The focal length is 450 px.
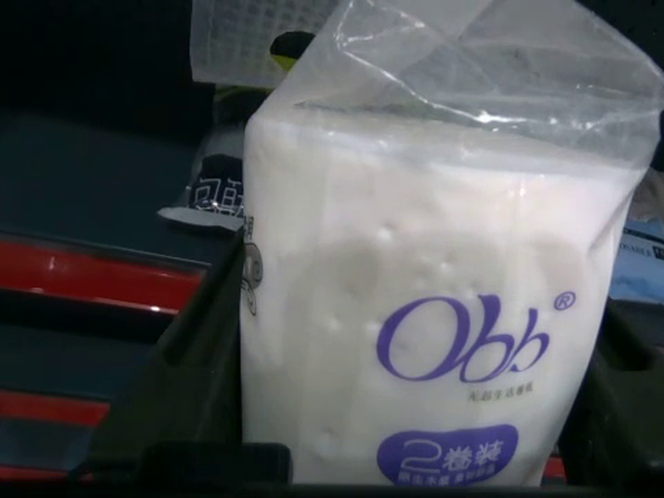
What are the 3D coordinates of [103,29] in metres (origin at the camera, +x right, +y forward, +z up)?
(-0.238, 0.476, 0.229)

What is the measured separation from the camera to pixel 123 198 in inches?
15.18

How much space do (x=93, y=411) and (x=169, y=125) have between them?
0.475 metres

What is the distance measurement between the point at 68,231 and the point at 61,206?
0.026m

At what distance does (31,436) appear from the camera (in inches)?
37.86

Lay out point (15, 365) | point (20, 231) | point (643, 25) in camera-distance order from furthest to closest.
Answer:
point (15, 365) > point (643, 25) > point (20, 231)

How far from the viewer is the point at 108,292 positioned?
36.2cm

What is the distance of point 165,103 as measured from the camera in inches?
17.82

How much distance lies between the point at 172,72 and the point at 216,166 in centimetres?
17.2

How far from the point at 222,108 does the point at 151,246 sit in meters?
0.156

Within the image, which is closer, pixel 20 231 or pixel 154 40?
pixel 20 231

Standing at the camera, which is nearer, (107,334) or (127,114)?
(127,114)

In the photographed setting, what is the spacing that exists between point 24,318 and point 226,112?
1.697 ft

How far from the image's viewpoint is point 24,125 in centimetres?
40.4

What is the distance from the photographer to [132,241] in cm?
36.6

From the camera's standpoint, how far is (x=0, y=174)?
1.229 ft

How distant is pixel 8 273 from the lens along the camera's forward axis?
35.4 cm

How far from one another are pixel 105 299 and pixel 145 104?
0.199 m

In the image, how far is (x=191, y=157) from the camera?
424 millimetres

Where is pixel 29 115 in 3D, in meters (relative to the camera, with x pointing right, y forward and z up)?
(-0.270, 0.410, 0.119)

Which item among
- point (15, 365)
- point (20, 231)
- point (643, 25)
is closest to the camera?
point (20, 231)

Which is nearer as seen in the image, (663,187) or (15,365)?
(663,187)

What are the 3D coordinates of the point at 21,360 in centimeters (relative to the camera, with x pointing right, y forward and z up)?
(-46.0, 68.2, -16.5)
